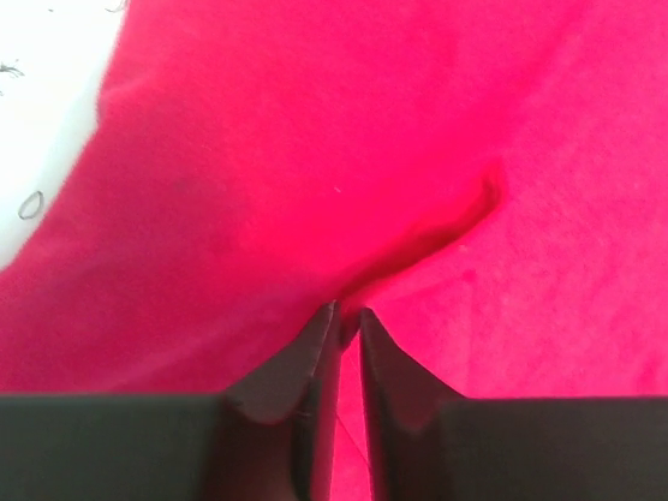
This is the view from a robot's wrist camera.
In this picture, the red cloth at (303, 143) is left of the gripper or right? Use a full sentence.
=> To bring the tool in line with the red cloth, nudge it left.
Work out how far the red cloth is from the camera's viewpoint. Answer in millimetres. Tell me briefly.
=> The depth of the red cloth is 141 mm.
